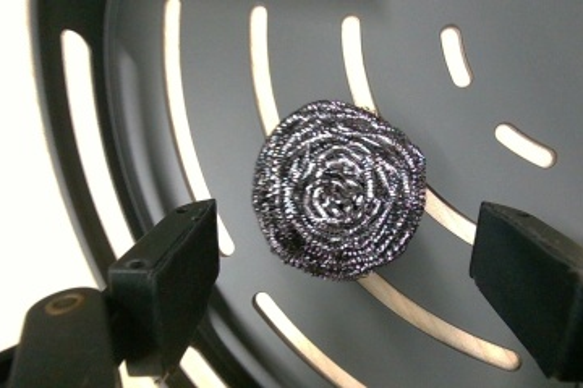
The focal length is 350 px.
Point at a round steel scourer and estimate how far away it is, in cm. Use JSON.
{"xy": [337, 198], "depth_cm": 11.2}
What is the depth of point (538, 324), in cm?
7.2
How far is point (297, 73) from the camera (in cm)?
15.2
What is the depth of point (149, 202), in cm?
15.6
